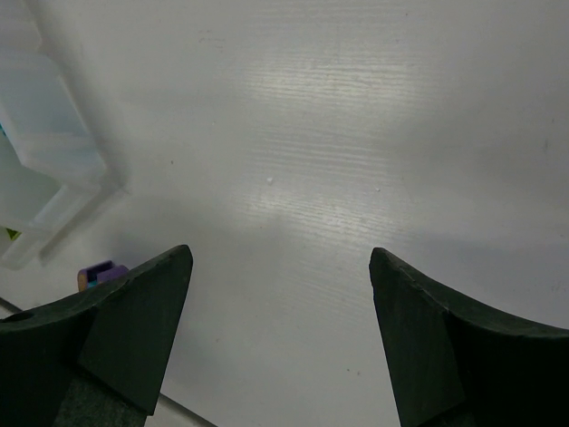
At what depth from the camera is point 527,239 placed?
0.664ft

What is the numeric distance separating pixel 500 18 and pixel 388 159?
0.096 m

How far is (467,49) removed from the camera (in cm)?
19.7

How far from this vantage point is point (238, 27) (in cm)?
26.7

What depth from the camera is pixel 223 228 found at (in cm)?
31.9

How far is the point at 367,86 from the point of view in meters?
0.229

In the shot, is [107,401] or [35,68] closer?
[107,401]

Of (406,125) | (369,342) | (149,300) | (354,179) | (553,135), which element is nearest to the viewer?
(149,300)

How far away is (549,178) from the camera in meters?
0.191

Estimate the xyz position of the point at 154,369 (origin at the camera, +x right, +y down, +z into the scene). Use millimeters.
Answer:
(-42, 50, 114)

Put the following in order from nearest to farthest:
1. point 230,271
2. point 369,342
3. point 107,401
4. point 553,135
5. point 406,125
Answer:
point 107,401, point 553,135, point 406,125, point 369,342, point 230,271

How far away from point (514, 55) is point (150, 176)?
1.012 ft

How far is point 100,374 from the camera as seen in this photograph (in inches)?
3.25

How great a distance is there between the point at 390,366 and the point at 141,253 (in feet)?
1.077

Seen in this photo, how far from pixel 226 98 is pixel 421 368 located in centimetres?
25.1

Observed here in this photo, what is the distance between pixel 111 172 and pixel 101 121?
53 mm

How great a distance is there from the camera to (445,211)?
0.222m

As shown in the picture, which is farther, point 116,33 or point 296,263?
point 116,33

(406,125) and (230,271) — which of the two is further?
(230,271)

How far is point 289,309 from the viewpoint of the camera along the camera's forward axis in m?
0.301

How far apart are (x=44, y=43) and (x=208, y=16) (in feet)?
0.774

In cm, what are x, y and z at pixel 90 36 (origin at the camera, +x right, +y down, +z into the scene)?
(-19.4, -17.6, 35.3)

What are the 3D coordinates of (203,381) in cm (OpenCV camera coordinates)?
(-8.7, 17.9, 38.1)
